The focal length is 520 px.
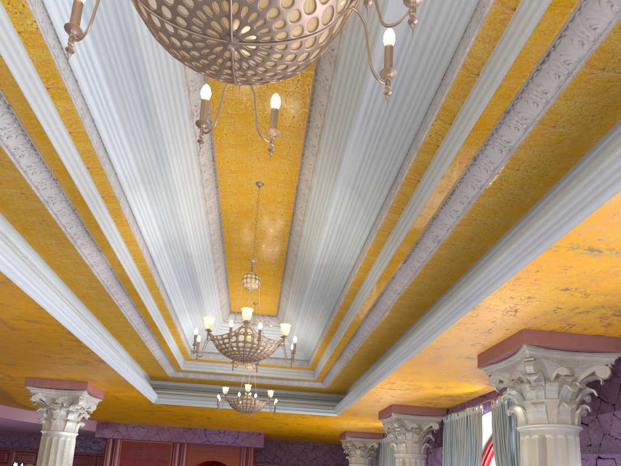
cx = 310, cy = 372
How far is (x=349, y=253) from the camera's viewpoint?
20.1ft

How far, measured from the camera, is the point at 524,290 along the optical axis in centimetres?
411

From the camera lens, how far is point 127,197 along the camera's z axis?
16.6 feet

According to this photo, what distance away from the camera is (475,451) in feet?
26.8

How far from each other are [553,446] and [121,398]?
28.0 feet

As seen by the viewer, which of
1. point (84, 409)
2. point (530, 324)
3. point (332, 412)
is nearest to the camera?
point (530, 324)

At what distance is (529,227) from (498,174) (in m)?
0.43

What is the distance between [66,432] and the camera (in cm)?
915

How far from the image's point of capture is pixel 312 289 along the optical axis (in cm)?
756

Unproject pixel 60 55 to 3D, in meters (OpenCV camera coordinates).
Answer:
(-1.59, -2.01, 3.30)

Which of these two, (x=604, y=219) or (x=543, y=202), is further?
(x=543, y=202)

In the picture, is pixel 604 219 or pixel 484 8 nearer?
pixel 484 8

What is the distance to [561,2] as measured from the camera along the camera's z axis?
2.43 metres

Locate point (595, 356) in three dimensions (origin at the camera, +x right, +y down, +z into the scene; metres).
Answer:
(2.83, -0.16, 5.15)

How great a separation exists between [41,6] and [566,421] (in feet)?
17.3

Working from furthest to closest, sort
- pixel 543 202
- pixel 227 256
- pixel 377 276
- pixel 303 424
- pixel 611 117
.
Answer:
pixel 303 424
pixel 227 256
pixel 377 276
pixel 543 202
pixel 611 117

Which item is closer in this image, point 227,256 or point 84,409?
point 227,256

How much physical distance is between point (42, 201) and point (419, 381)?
17.4 ft

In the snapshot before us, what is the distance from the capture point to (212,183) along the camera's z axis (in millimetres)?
5783

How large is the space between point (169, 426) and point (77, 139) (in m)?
12.4

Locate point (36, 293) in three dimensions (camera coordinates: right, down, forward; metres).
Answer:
(-2.60, -0.75, 4.93)

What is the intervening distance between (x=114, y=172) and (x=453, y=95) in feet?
9.68

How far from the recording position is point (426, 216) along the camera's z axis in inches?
171
